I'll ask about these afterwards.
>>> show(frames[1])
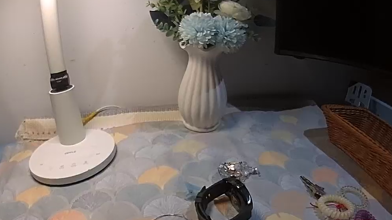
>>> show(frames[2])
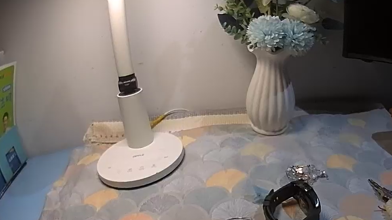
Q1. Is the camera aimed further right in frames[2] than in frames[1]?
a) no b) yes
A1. a

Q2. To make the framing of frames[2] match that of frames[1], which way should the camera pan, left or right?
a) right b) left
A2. a

